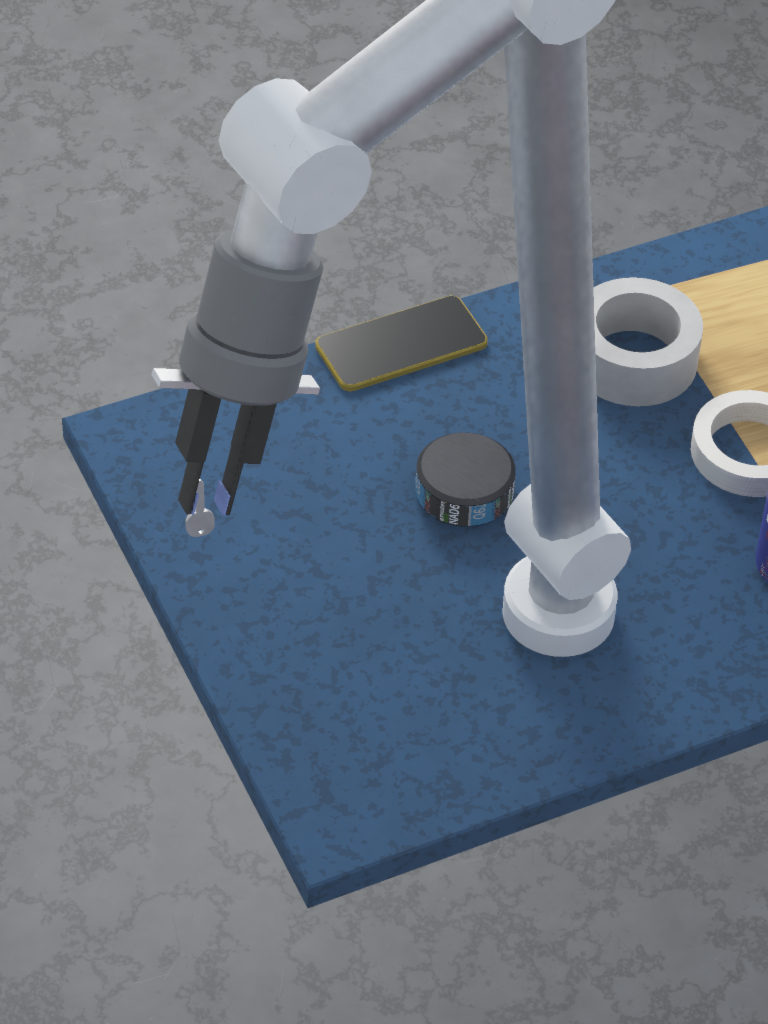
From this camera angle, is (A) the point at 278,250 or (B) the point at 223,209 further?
(B) the point at 223,209

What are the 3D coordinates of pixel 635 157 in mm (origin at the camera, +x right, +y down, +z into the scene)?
(348, -491, 3904)

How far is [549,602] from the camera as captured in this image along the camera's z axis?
7.523 feet

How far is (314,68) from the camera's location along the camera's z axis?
4013 millimetres

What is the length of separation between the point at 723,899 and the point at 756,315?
78.3 cm

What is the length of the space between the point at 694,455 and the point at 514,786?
392 mm

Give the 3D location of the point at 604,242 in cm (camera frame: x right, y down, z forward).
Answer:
(29.6, -36.2, 378.7)

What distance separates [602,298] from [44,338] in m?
1.275

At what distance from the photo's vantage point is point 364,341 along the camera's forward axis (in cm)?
254.2

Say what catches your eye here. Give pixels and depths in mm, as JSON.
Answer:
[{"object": "key", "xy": [200, 516], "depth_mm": 1980}]

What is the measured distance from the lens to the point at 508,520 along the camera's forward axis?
7.451ft

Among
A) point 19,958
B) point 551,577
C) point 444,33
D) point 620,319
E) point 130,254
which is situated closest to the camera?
point 444,33

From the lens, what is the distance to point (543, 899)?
308.0 centimetres

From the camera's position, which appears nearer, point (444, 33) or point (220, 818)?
point (444, 33)

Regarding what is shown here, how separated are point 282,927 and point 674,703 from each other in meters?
0.885

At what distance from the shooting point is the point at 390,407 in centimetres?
249.9

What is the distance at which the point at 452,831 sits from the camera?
219.6 cm

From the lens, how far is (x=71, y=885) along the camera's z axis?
3.075m
